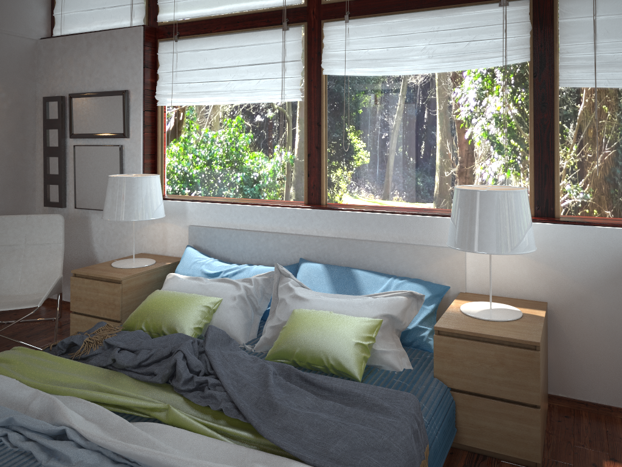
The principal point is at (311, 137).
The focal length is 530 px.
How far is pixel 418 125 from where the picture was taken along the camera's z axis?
10.3ft

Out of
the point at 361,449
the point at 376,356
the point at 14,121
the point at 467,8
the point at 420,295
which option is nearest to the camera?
the point at 361,449

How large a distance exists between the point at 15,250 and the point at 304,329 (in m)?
2.47

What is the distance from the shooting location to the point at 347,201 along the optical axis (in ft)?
10.9

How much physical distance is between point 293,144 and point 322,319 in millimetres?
1351

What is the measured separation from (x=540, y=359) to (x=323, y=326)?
905 mm

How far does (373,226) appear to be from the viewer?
3.11 metres

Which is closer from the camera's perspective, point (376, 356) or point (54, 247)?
point (376, 356)

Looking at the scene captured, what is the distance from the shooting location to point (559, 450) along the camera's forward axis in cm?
226

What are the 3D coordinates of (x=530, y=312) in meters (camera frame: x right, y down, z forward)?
(1.04, 0.83, 2.50)

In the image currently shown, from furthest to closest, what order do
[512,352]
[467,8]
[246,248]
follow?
[246,248] > [467,8] > [512,352]

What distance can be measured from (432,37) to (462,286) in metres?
1.40

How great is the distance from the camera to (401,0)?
3.18 meters

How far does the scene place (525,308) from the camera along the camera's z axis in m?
2.56

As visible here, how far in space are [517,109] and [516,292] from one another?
0.97 meters

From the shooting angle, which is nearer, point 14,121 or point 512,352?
point 512,352

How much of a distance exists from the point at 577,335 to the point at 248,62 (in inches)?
98.9

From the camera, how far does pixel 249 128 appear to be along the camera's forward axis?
3666 millimetres

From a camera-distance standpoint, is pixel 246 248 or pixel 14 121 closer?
pixel 246 248

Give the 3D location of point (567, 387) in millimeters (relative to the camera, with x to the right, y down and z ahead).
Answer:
(1279, 1246, 2641)

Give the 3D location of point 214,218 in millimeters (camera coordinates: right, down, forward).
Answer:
(-658, 555, 3620)

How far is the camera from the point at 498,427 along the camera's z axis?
2.18m

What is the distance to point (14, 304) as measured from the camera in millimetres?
3332
